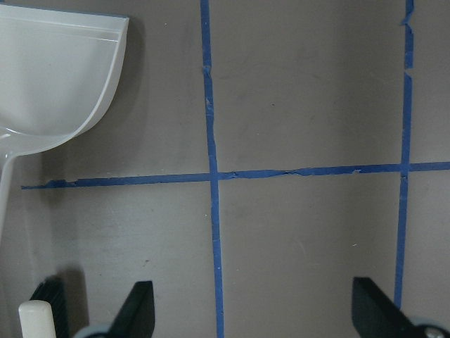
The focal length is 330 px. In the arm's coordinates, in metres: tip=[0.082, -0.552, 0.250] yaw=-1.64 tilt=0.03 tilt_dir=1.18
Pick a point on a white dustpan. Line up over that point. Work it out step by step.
White dustpan: pixel (61, 58)
Spot straight below the gripper: (242, 194)
Error right in the image ≈ -0.215 m
Error up in the image ≈ 0.171 m
Image right, in the arm's axes = (cos(yaw), sin(yaw)) = (cos(-1.64), sin(-1.64)) = (-0.069, -0.998)
Image up, in the arm's axes = (-sin(yaw), cos(yaw)) = (0.998, -0.069)
Move = error right × image right + error up × image up = -0.215 × (-0.069, -0.998) + 0.171 × (0.998, -0.069) = (0.185, 0.203) m
Target = tip + move = (0.082, -0.552) + (0.185, 0.203) = (0.267, -0.349) m
Length of the move = √(0.185² + 0.203²) = 0.275 m
Already lined up (within 0.02 m)? 0.275 ≥ 0.02, so no
